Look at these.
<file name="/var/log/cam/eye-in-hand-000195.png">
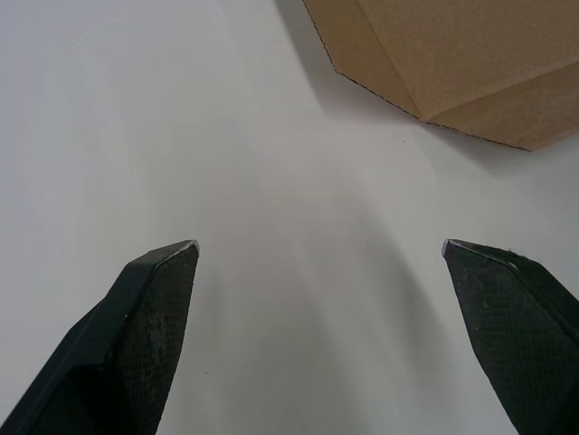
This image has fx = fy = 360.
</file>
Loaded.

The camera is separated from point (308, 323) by 0.135 meters.
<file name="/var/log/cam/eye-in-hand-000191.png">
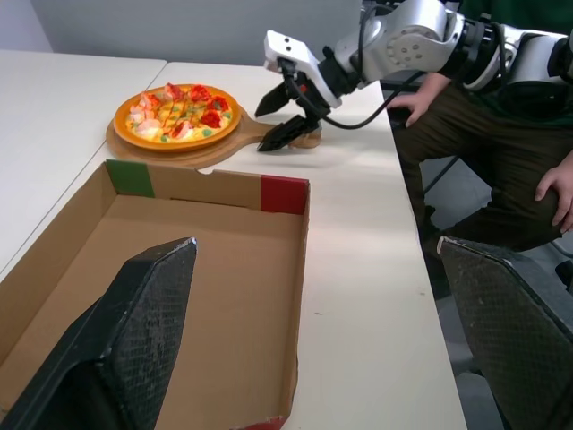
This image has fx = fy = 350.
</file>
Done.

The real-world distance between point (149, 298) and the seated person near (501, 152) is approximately 1.133 meters.
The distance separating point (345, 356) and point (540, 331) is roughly 0.239 meters.
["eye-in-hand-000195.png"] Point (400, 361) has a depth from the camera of 0.127 meters.
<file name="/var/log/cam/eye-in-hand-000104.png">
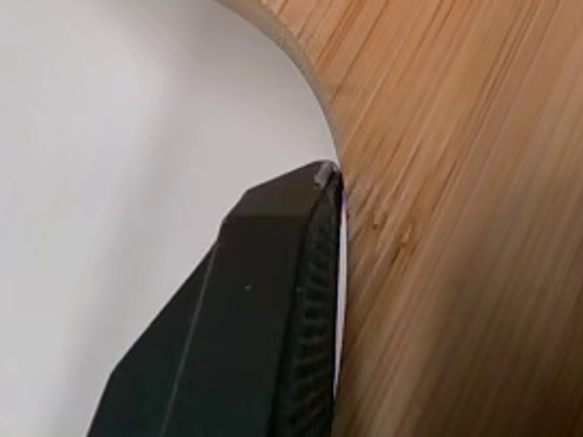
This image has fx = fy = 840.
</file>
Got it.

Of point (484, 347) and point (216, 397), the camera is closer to point (216, 397).
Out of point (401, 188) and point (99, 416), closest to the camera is point (99, 416).
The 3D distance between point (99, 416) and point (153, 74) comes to 0.097 meters.
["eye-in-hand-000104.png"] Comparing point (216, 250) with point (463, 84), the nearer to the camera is point (216, 250).
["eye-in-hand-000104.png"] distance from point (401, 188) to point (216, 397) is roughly 0.038 meters
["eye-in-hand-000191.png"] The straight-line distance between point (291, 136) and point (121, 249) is 0.237 meters.
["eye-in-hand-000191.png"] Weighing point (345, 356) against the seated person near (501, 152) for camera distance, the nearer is point (345, 356).
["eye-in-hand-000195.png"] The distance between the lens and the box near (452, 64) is 0.159 meters.
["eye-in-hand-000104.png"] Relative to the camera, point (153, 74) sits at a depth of 0.155 meters.
